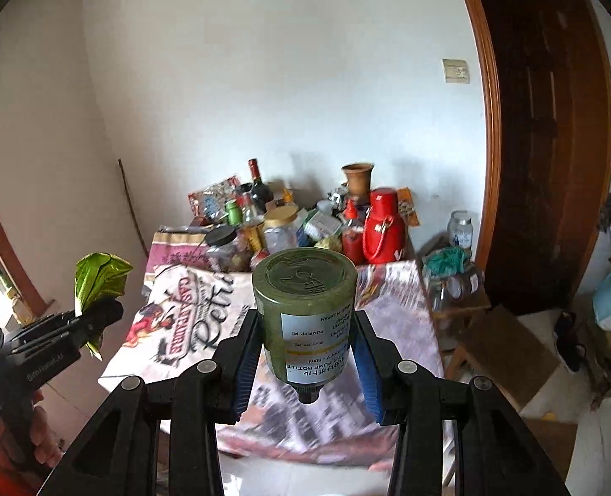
the spot at (177, 212) distance to camera: 104.6 centimeters
shallower of the spot at (241, 114) and the spot at (276, 442): the spot at (276, 442)
sensor-to-spot at (315, 149) distance: 83.4 centimeters
the spot at (159, 225) depth value: 109.4 centimeters
point-to-point distance the spot at (177, 212)–the spot at (159, 225): 14.2 centimeters
the spot at (423, 60) to the spot at (315, 149) dist: 48.8 centimeters
the spot at (423, 60) depth (from camera): 59.2 centimeters
